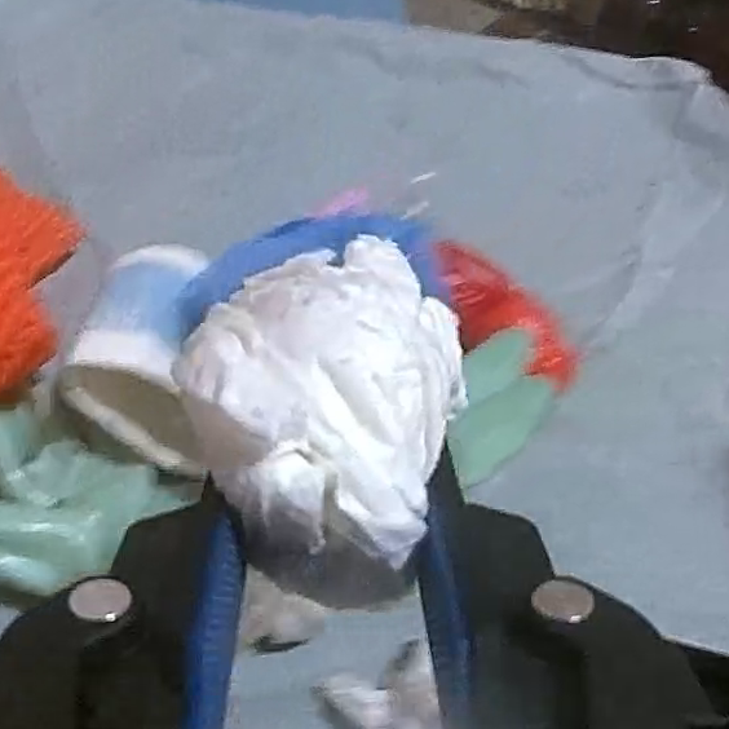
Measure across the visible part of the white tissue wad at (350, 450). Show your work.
Physical size ≈ 4.7 cm
Edge pixels: (285, 263), (392, 568)
Size in pixels = √((392 - 285)² + (568 - 263)²) = 323 px
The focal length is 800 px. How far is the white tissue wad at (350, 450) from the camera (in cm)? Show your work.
Distance from the camera = focal length · physical size / size in pixels = 800 · 4.7 / 323 = 11.6 cm
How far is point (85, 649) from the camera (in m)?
0.069
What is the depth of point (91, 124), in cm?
46.4
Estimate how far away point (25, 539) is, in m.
0.223
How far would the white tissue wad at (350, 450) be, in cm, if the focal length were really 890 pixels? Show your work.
Distance from the camera = focal length · physical size / size in pixels = 890 · 4.7 / 323 = 13.0 cm
